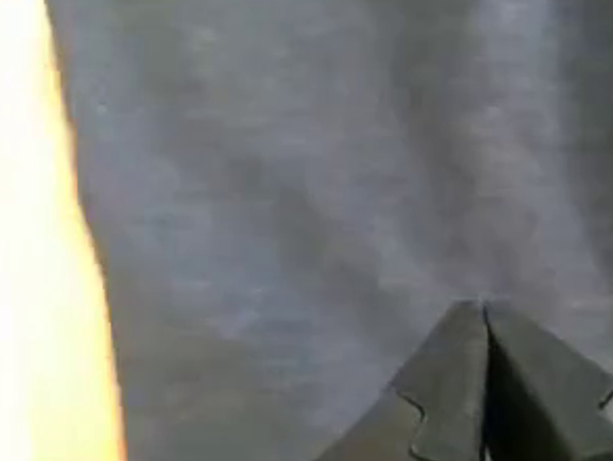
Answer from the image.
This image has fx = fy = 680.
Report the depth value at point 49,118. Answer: Around 0.187 metres
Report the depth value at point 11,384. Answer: Around 0.185 metres
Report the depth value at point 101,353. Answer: Around 0.177 metres
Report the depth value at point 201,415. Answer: Around 0.167 metres
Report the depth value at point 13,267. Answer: Around 0.188 metres
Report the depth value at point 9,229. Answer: Around 0.189 metres
